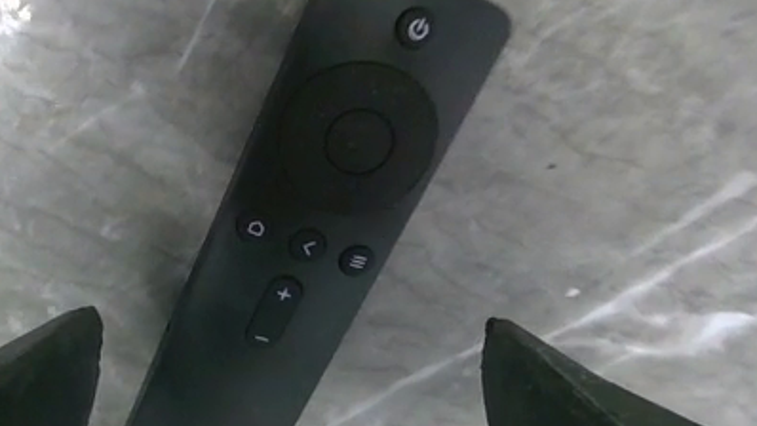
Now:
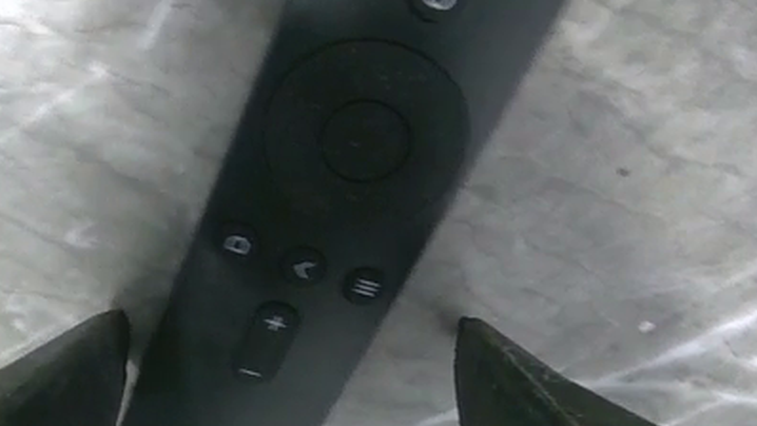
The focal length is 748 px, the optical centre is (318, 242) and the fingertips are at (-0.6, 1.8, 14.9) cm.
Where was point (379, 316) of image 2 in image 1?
[366, 288]
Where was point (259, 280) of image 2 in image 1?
[272, 258]
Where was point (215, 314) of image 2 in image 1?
[234, 289]
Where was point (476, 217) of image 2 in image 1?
[439, 204]
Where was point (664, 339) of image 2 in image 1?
[587, 302]
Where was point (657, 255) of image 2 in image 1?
[578, 233]
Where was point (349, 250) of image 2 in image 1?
[344, 231]
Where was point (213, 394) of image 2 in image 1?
[228, 360]
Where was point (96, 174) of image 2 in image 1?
[129, 175]
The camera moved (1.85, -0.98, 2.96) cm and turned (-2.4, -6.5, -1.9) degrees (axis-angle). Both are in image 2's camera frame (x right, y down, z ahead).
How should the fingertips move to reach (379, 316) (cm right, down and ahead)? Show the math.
In image 1: (366, 288)
Lens distortion: small
Without the rotation = (366, 288) rotated by (2.4, 6.5, 1.9) degrees = (451, 260)
Parallax in x = 451 - 379 = 72 px
Pixels from centre = 451 - 318 = 133 px
Depth = (focal length * move right - pixels from centre * move ahead) / parallax = (748 * 1.85 - 133 * 2.96) / 72 = (1383.8 - 393.68) / 72 = 990.12 / 72 = 13.8 cm
Right of the camera = (x - centre x) * depth / focal length = (379 - 318) * 13.8 / 748 = 1.1 cm
Down from the camera = (y - centre y) * depth / focal length = (316 - 242) * 13.8 / 748 = 1.4 cm
From the fingertips = (right, down, depth) - fingertips = (1.1, 1.4, 13.8) - (-0.6, 1.8, 14.9) = (1.7, -0.4, -1.1) cm
Would closing now pinch that exact spot? maybe
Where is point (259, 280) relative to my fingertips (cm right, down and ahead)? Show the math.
In image 1: (272, 258)
Lens distortion: small
Without the rotation = (272, 258) rotated by (2.4, 6.5, 1.9) degrees = (357, 227)
Parallax in x = 357 - 259 = 98 px
Pixels from centre = 357 - 318 = 39 px
Depth = (focal length * move right - pixels from centre * move ahead) / parallax = (748 * 1.85 - 39 * 2.96) / 98 = (1383.8 - 115.44) / 98 = 1268.36 / 98 = 12.9 cm
Right of the camera = (x - centre x) * depth / focal length = (259 - 318) * 12.9 / 748 = -1.0 cm
Down from the camera = (y - centre y) * depth / focal length = (280 - 242) * 12.9 / 748 = 0.7 cm
From the fingertips = (right, down, depth) - fingertips = (-1.0, 0.7, 12.9) - (-0.6, 1.8, 14.9) = (-0.4, -1.1, -2.0) cm
Would closing now pinch that exact spot? no
